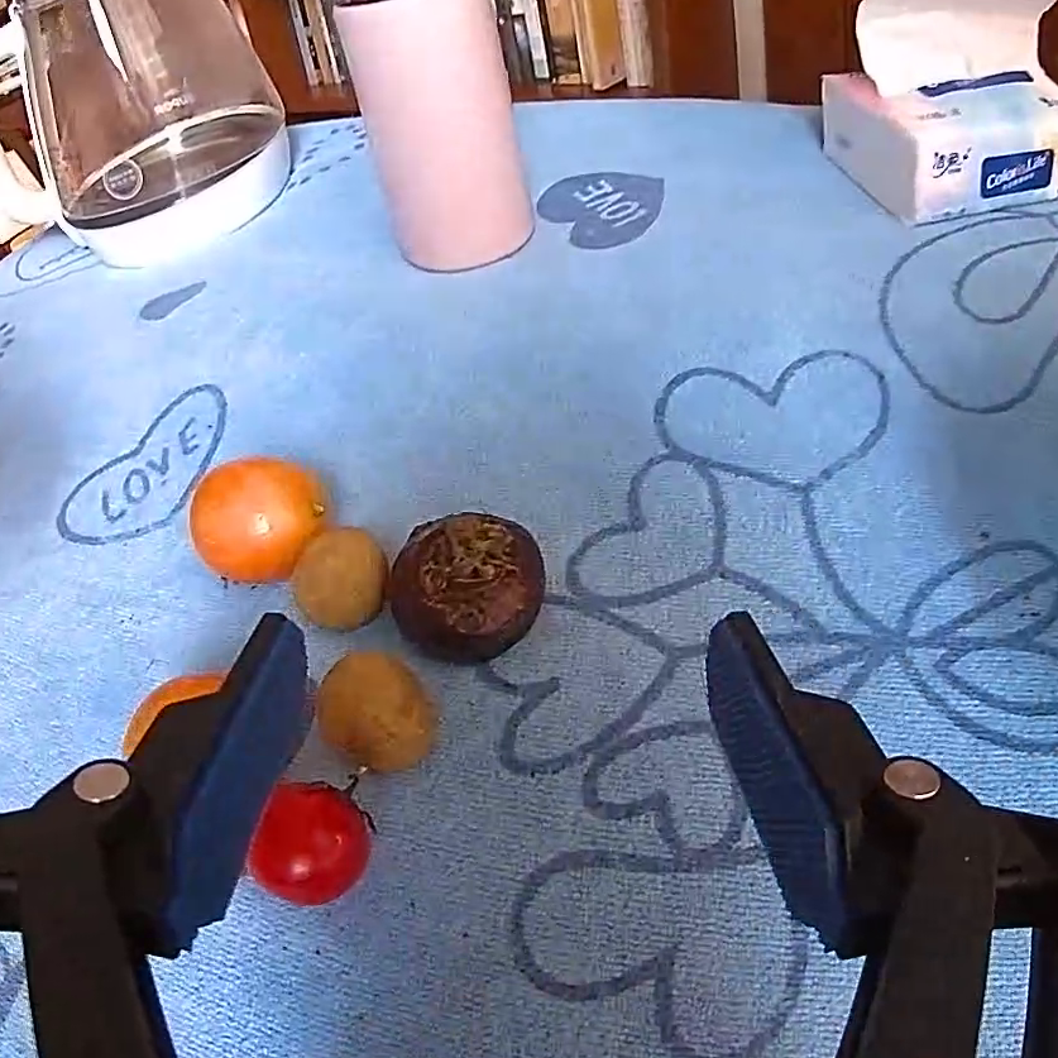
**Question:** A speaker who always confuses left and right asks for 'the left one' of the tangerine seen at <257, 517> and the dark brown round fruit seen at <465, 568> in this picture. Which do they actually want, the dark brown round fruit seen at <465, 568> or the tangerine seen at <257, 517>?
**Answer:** the dark brown round fruit

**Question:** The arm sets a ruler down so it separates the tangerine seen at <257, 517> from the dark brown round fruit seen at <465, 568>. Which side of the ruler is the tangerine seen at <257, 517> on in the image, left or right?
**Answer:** left

